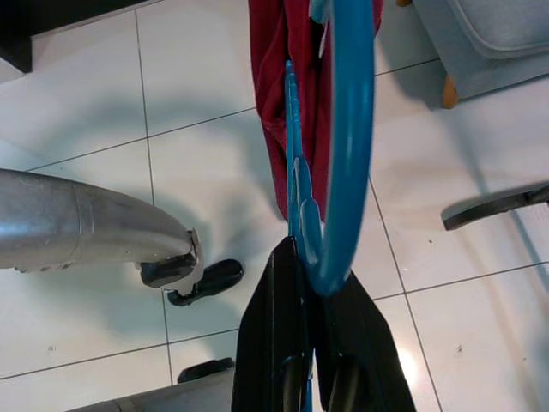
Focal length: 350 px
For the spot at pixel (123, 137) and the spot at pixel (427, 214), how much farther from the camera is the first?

8.4 inches

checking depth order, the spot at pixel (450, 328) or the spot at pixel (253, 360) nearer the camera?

the spot at pixel (253, 360)

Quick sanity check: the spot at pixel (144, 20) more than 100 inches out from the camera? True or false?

false

